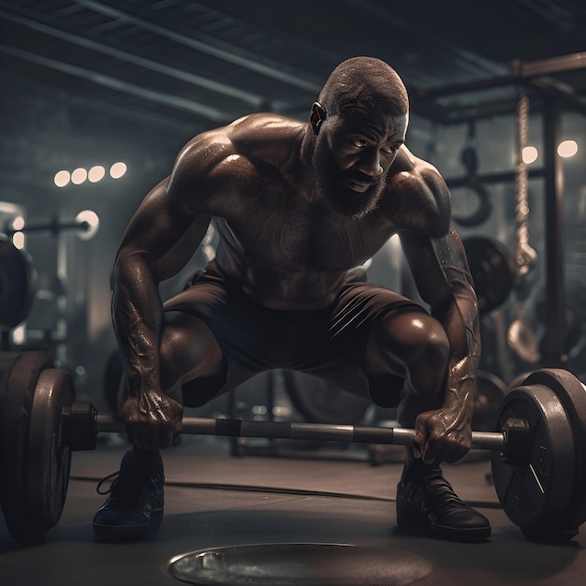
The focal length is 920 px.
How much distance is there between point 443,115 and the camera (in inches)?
221

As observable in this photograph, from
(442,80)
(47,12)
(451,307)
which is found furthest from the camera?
(442,80)

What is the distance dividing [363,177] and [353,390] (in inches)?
30.2

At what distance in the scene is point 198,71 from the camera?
22.1 feet

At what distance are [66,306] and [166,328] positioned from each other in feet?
23.6

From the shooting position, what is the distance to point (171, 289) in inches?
313

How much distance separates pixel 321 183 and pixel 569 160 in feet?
19.9

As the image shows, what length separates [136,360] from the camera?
2232mm

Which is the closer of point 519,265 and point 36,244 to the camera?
point 519,265

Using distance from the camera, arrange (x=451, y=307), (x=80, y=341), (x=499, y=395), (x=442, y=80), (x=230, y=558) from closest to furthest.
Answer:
(x=230, y=558) → (x=451, y=307) → (x=499, y=395) → (x=442, y=80) → (x=80, y=341)

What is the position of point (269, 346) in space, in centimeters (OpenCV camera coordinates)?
(-7, 15, 262)

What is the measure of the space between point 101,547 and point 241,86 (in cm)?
544

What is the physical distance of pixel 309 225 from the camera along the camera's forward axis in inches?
95.8

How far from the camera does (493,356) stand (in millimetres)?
6074

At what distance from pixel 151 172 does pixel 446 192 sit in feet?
22.3

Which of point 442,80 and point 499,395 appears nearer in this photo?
point 499,395

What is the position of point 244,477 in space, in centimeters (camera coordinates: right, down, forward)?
(-21, 80, 396)

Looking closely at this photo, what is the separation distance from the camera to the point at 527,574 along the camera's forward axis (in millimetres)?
1926

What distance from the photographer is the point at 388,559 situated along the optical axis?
2.05 metres

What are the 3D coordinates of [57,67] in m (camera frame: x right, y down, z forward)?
(-1.73, -1.66, 6.76)

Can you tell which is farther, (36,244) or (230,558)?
(36,244)

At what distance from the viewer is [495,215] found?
8055 millimetres

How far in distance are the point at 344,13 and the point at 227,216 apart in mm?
3686
